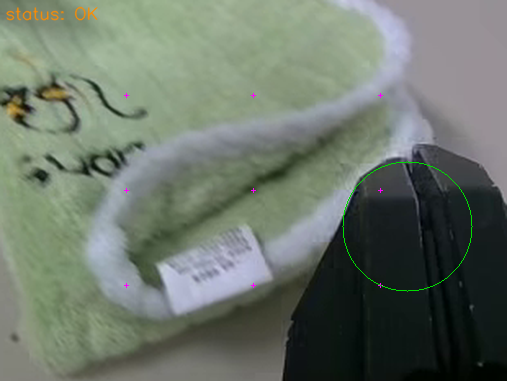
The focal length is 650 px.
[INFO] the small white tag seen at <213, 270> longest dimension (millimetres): 25
